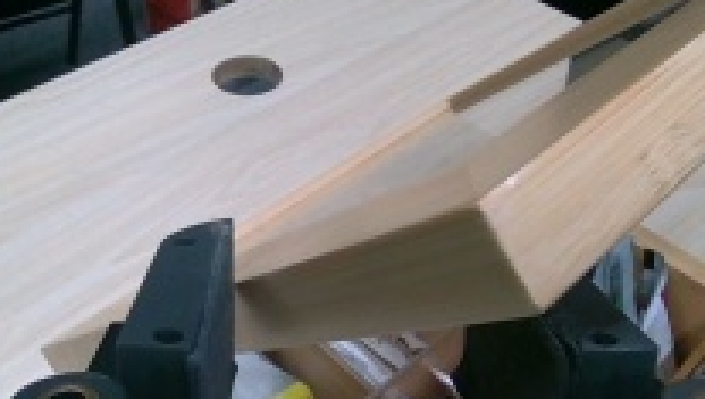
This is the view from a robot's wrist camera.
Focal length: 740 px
| farther target (the wooden lid at (522, 206), the surface at (277, 134)) | surface at (277, 134) |
| the surface at (56, 277) compared to the surface at (195, 97), nearer | surface at (56, 277) |
| depth at the surface at (267, 1) (m) | 0.604 |
| 3D distance between the surface at (277, 134) and the wooden lid at (522, 206) (m) | 0.413 |
| nearer item, the surface at (8, 134) vs the surface at (335, 69) | surface at (8, 134) |
